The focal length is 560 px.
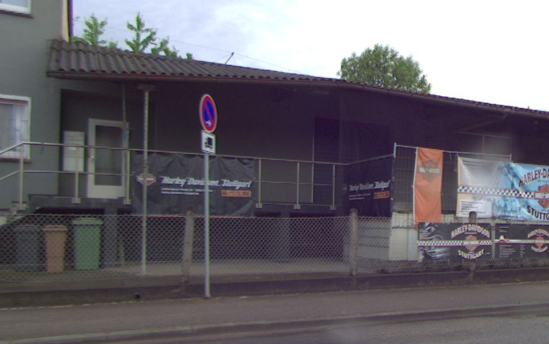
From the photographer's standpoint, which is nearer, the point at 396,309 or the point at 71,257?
the point at 396,309

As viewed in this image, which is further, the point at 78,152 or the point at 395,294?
the point at 78,152

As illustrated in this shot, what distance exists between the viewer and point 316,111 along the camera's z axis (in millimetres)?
16552

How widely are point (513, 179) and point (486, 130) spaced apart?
5.45 meters

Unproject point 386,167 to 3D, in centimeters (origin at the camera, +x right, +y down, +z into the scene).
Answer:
(253, -10, 1239)

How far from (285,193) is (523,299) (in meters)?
7.87

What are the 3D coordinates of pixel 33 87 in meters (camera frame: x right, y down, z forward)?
(-5.45, -1.82, 14.10)

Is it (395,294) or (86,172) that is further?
(86,172)

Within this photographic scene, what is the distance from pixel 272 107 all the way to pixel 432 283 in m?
7.16

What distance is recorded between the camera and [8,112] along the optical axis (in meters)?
14.0

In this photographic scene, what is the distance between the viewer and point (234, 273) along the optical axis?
37.2ft

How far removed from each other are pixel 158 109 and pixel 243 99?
2.24 meters

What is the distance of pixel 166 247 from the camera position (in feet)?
48.7

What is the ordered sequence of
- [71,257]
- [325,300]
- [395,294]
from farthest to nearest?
[71,257] > [395,294] > [325,300]

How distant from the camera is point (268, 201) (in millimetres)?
14042

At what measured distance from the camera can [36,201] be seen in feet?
40.8

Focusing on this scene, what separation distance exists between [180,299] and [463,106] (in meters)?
9.79

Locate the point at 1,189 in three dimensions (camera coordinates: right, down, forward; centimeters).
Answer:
(-603, 41, 1372)

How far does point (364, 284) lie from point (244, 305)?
2925 mm

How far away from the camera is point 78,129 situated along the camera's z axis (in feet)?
48.1

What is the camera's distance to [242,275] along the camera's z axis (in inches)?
443

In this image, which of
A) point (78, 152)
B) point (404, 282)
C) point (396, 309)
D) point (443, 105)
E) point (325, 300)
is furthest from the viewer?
point (443, 105)

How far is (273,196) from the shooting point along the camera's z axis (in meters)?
15.8
